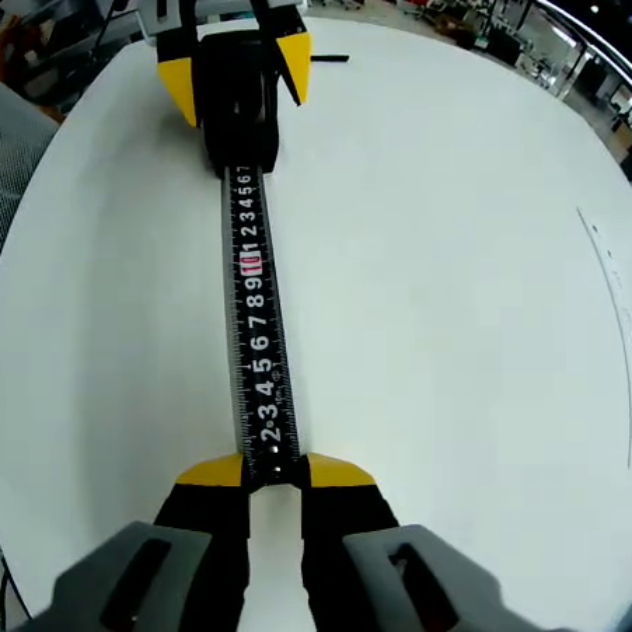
The camera is separated from the black tape measure at (261, 370) by 12.6 centimetres.
The span of the black tape measure at (261, 370) from edge to edge is 2.4 centimetres.
